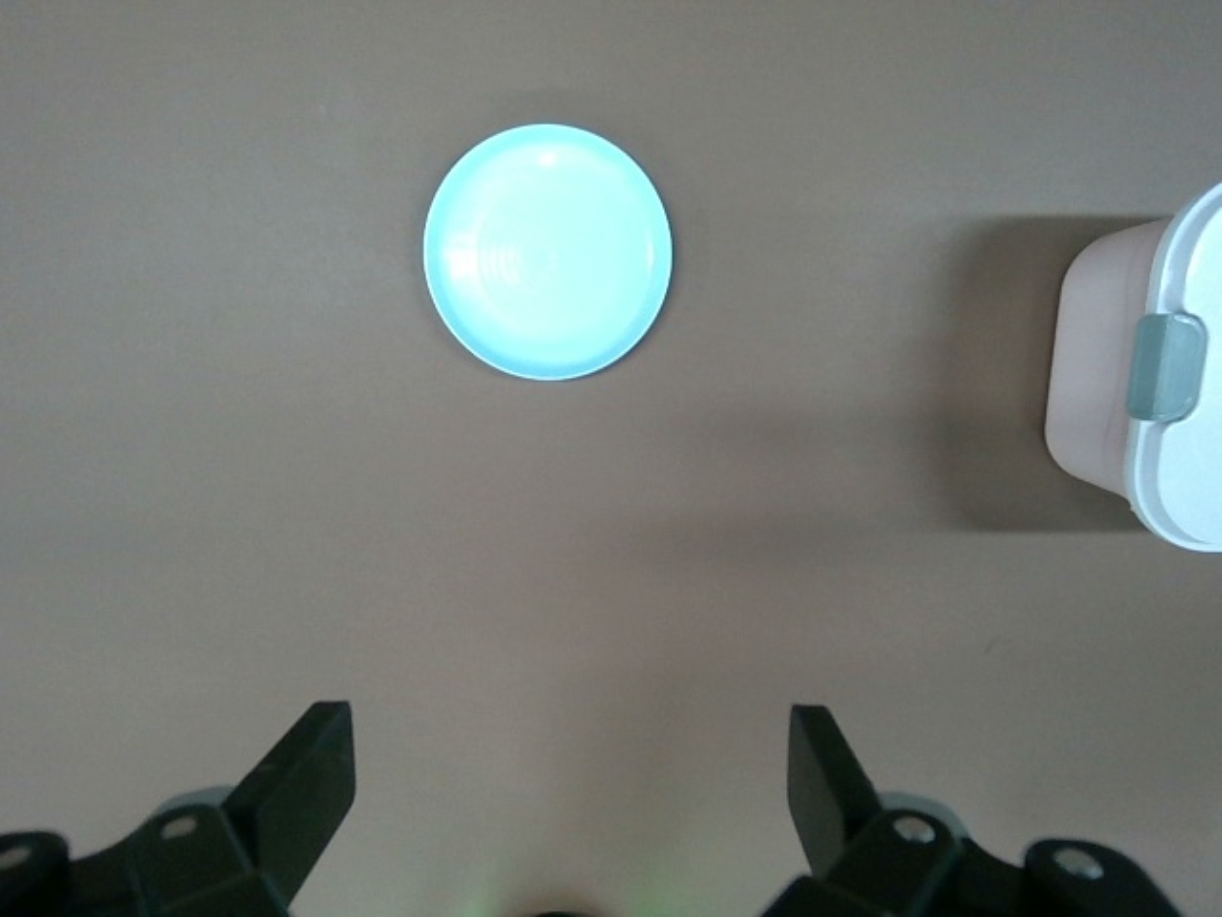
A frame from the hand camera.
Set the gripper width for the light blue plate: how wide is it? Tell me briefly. 18.4 cm
